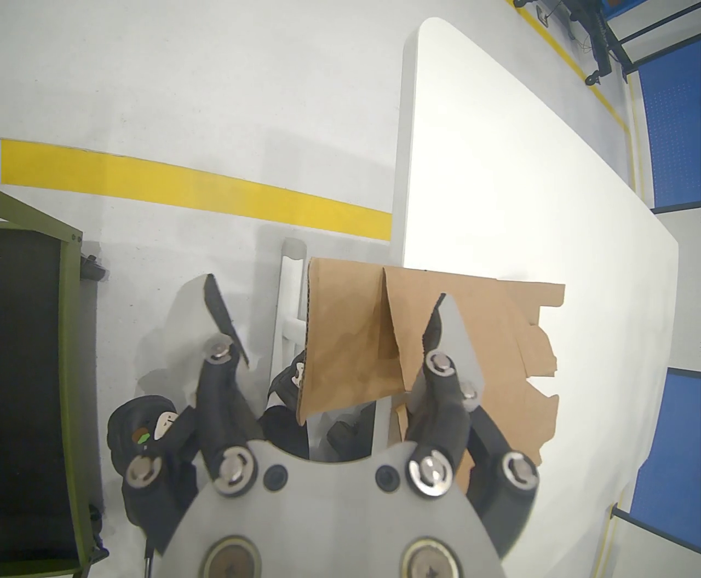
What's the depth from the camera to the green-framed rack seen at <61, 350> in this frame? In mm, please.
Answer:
It's 441 millimeters away.
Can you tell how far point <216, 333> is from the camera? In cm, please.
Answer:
It's 9.8 centimeters away.
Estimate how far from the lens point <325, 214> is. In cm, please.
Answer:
Estimated at 81.3 centimeters.
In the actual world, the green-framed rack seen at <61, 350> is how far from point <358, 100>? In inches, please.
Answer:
My estimate is 40.9 inches.
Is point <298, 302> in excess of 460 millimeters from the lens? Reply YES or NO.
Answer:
YES
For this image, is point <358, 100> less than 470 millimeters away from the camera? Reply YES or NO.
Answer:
NO
